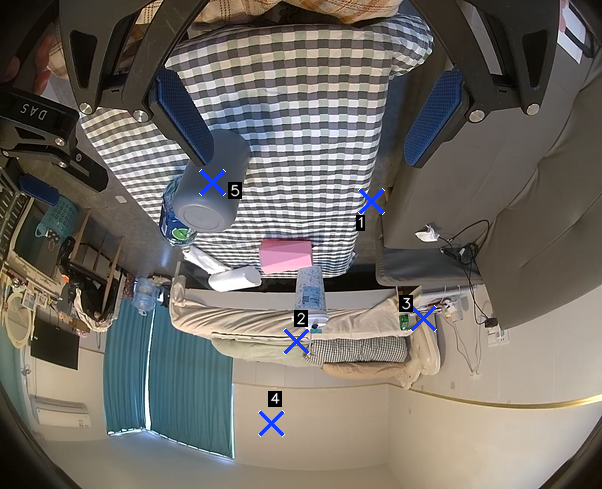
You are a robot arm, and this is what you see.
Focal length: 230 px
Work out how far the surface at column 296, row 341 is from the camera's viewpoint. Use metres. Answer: Around 1.84 metres
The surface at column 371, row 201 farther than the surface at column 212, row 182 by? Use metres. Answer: Around 0.89 metres
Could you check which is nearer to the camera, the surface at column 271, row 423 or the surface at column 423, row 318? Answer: The surface at column 423, row 318
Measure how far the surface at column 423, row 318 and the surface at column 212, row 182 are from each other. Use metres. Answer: Around 1.78 metres
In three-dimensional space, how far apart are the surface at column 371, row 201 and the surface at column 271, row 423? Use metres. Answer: Around 3.12 metres
